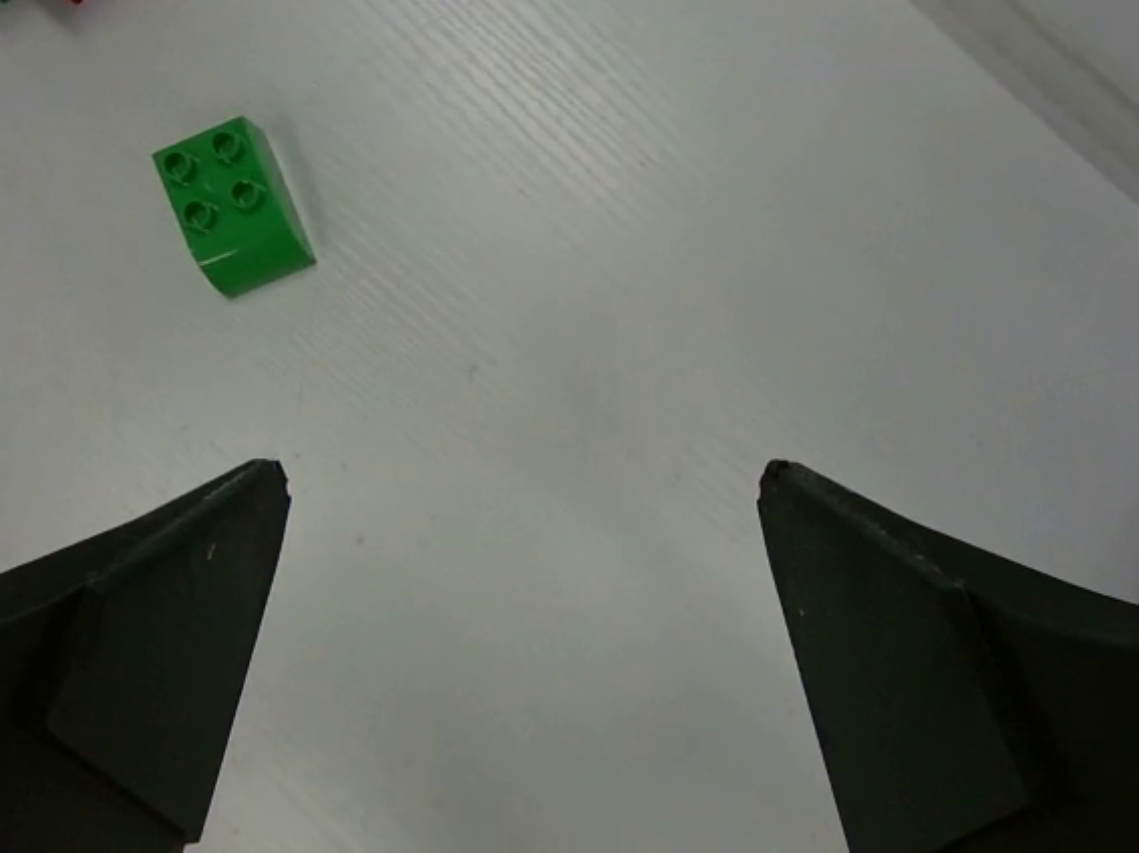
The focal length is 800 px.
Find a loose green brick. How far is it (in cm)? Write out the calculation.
Location: (232, 206)
Opposite edges: (203, 133), (265, 282)
Span in the image = √((265 − 203)² + (282 − 133)²) = 161 px
Actual span ≈ 4.8 cm
Depth = focal length × actual span / span in the image = 800 × 4.8 / 161 = 23.9 cm
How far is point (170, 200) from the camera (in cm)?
24.1
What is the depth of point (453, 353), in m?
0.261
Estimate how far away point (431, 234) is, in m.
0.260
